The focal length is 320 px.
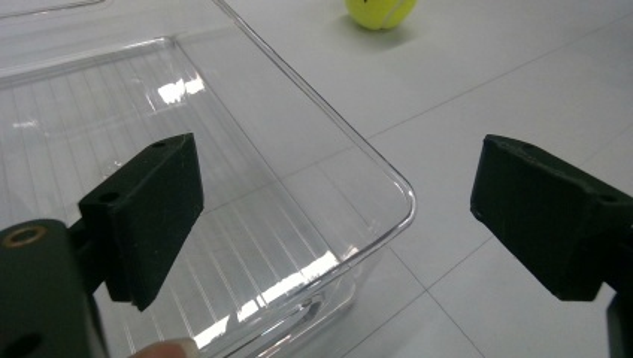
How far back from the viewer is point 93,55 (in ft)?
0.72

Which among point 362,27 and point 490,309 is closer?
point 490,309

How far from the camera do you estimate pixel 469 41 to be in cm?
30.2

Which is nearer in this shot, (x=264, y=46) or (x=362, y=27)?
(x=264, y=46)

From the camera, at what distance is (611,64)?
30.3 centimetres

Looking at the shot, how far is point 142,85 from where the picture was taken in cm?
20.6

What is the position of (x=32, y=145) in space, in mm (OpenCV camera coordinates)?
(-146, -17, 166)

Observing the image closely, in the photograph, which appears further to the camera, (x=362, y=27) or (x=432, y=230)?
(x=362, y=27)

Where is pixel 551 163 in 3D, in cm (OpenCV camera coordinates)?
(5.6, -0.4, 7.6)

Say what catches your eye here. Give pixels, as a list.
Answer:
- ball (381, 11)

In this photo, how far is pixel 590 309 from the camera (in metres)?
0.15

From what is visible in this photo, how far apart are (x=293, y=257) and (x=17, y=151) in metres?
0.15

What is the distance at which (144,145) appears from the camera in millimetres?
175

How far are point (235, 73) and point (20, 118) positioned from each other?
124 mm

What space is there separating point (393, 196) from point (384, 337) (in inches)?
2.85

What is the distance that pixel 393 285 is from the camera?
0.466 ft

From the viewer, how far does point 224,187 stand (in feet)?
0.54

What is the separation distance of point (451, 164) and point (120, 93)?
0.21 m
